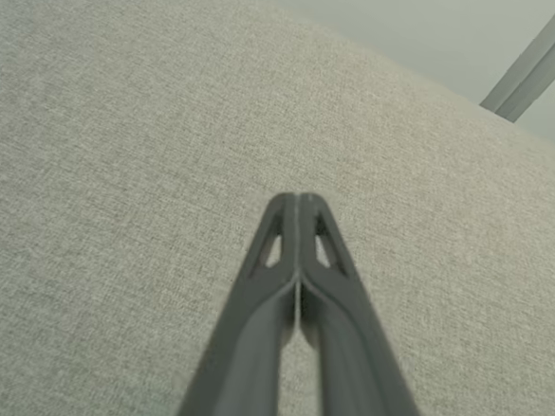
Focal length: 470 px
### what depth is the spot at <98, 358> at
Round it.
0.16 m

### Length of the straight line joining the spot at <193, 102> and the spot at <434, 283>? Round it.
0.16 m

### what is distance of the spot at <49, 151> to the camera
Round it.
0.20 m

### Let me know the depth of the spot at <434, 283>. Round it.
0.23 m

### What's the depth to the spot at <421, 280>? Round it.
0.23 m

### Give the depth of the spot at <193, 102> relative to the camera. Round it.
0.25 m

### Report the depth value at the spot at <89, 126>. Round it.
0.22 m

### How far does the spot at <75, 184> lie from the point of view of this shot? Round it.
0.19 m

